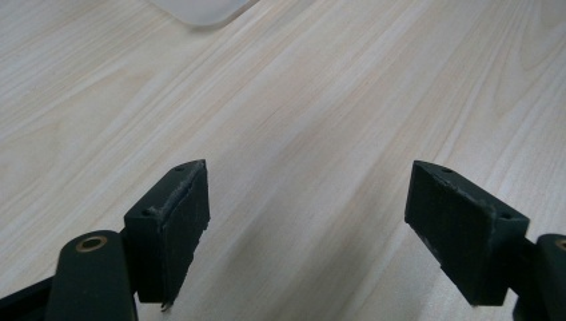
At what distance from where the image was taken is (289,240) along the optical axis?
0.128 metres

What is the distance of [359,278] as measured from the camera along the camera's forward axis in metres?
0.120

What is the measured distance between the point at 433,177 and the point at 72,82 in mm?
195

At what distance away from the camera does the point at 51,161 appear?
0.483 ft

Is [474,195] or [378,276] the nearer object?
[474,195]

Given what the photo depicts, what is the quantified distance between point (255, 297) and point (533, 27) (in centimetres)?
22.5

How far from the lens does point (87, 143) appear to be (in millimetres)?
151

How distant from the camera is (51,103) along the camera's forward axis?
0.536ft

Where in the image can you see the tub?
(200, 11)

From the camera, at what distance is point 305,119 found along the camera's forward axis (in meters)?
0.154

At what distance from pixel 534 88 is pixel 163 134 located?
8.02 inches

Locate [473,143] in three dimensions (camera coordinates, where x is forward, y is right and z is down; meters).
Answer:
(0.145, 0.096, -0.009)

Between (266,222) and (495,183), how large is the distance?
110 mm

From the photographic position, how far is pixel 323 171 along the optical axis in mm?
141

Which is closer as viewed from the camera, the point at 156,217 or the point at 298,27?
the point at 156,217

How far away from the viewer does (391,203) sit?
0.133m

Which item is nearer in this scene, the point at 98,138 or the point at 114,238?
the point at 114,238

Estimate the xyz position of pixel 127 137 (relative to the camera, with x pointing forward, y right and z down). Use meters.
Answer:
(0.152, -0.082, -0.012)
